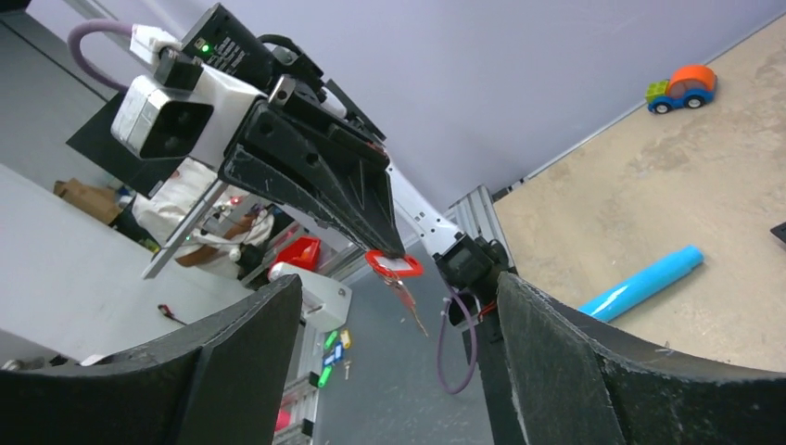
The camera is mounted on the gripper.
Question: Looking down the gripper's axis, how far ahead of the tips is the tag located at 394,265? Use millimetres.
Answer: 65

